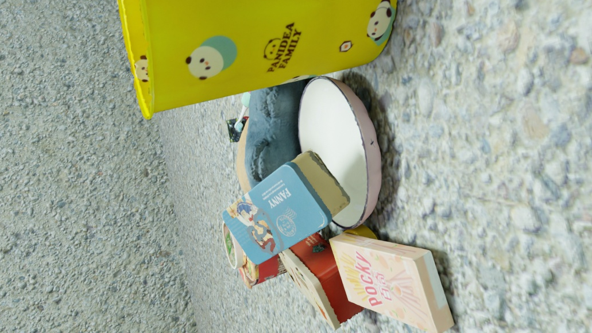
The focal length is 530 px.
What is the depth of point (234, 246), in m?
0.903
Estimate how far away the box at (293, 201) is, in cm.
64.7
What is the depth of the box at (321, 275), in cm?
74.7
